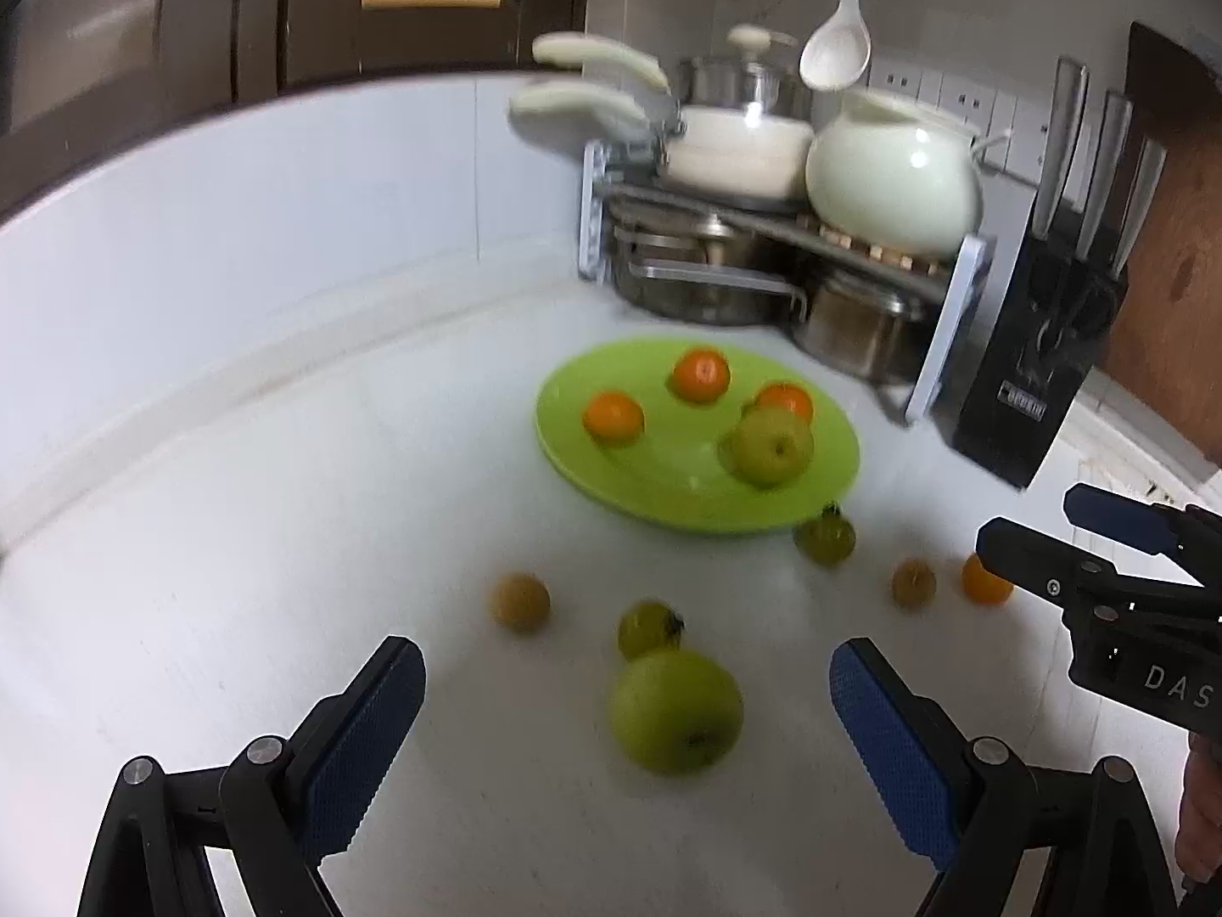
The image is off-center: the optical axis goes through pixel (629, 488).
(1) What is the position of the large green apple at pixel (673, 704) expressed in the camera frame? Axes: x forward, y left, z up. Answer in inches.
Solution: 6.7, -0.6, -2.8
